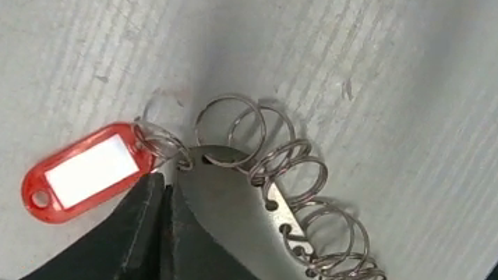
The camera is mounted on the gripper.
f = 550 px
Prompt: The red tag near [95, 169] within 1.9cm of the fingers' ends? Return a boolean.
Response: False

